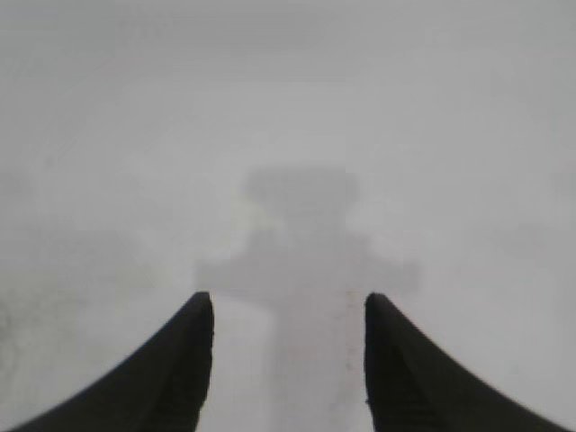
Which of these two is further from the camera: the spot at pixel (156,382), the spot at pixel (562,247)? Format: JSON
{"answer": "spot at pixel (562,247)"}
The spot at pixel (274,151) vs the spot at pixel (381,417): is the first one nearer the camera? Format: JSON
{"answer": false}
How far does the spot at pixel (271,347) lie from the point of view of this shot? (Unit: cm) Format: JSON
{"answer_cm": 38.5}
How far into the scene is the spot at pixel (471,272), counting from the camera? (Unit: cm) Format: JSON
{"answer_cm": 38.9}
How far off is the spot at pixel (262,400) from whoever took this picture? (Unit: cm) Format: JSON
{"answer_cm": 38.2}
